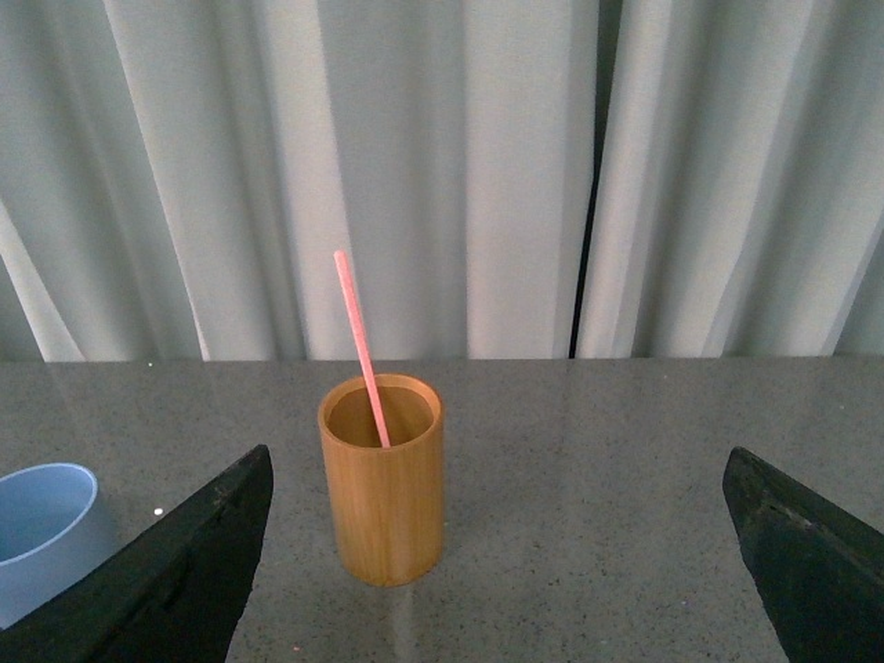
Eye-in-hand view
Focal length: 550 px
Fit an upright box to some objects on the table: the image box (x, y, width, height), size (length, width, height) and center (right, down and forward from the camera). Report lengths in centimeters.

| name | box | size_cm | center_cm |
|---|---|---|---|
| orange wooden cup | [318, 374, 125, 212] | [7.8, 7.7, 12.8] | [-3.8, 10.8, 38.6] |

